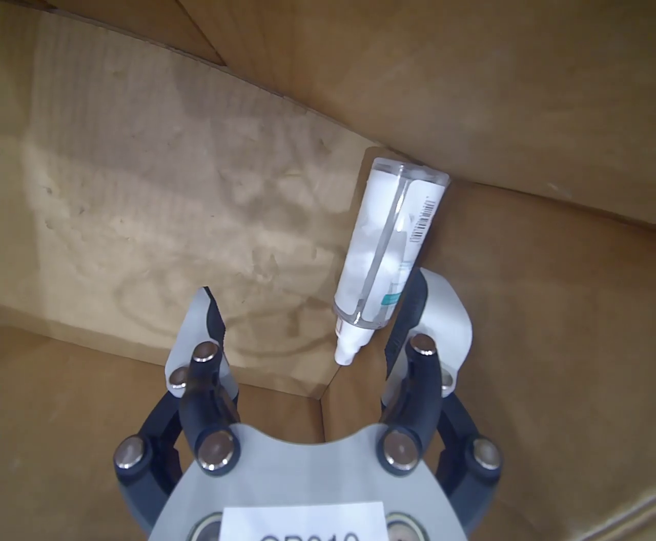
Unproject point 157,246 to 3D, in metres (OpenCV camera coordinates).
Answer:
(-0.113, -0.013, 0.165)

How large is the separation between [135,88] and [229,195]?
0.241 feet

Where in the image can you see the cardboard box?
[513, 77]

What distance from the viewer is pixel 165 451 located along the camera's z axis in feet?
0.23

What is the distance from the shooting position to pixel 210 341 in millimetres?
86

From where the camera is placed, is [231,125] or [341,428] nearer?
[231,125]

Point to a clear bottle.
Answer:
(389, 240)

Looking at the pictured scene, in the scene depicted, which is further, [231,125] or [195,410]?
[231,125]

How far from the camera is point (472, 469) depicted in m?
0.06

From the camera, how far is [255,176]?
0.493ft

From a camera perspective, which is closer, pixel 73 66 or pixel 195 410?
pixel 195 410

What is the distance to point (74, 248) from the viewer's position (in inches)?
6.30

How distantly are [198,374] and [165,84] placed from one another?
0.483ft

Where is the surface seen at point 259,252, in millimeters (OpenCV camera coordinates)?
(-45, -9, 174)

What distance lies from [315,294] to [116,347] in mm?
169

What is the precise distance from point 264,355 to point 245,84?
19.7 centimetres

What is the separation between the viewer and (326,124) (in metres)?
0.14

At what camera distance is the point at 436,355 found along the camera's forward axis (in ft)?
0.26

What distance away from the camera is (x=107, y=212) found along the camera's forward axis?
0.15 metres
